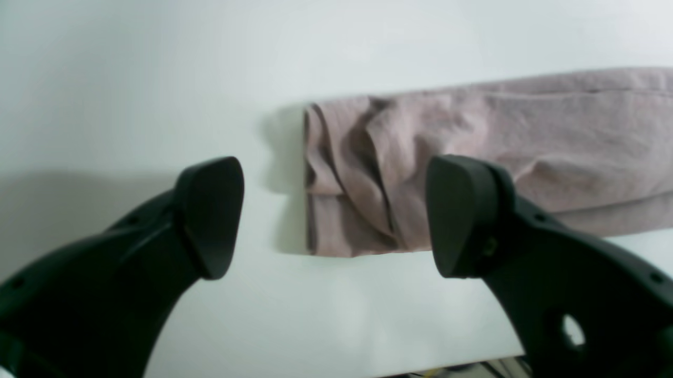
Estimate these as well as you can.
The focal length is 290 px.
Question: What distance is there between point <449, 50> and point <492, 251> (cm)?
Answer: 17.7 centimeters

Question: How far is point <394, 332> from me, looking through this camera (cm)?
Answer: 19.9 centimeters

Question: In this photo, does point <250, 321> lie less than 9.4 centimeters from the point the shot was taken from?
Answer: No

